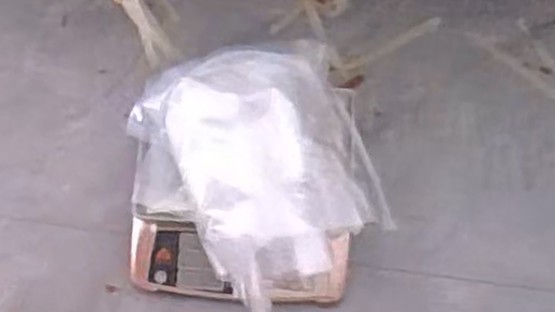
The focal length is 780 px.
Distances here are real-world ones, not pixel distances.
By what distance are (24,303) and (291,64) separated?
0.57 metres

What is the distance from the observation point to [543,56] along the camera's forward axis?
1469 millimetres

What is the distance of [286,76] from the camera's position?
47.38 inches

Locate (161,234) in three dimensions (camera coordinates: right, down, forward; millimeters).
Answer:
(-184, 125, 1236)

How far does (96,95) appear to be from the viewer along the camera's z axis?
138.6cm

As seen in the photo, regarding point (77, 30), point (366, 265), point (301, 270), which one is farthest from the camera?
point (77, 30)

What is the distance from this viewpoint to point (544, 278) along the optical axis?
1301 mm

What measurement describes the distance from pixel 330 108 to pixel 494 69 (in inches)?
16.17

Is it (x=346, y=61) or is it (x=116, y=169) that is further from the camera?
(x=346, y=61)

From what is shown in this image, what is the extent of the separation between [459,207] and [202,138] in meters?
0.48

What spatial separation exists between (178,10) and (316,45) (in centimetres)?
31.3

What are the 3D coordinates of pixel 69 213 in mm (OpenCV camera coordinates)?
(-347, 97, 1295)

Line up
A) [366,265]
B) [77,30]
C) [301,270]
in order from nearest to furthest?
[301,270], [366,265], [77,30]

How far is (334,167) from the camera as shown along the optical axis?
1.18 meters

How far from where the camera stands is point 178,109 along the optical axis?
1.16 metres

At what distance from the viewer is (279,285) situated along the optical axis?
1203 millimetres

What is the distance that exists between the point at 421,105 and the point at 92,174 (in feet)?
1.96

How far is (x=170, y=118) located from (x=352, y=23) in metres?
0.47

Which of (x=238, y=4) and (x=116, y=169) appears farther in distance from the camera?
(x=238, y=4)

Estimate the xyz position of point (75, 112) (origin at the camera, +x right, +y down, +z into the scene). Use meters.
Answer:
(-0.359, -0.078, 1.384)

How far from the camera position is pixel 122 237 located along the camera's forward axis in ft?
4.15

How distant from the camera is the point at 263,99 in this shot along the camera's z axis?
46.59 inches
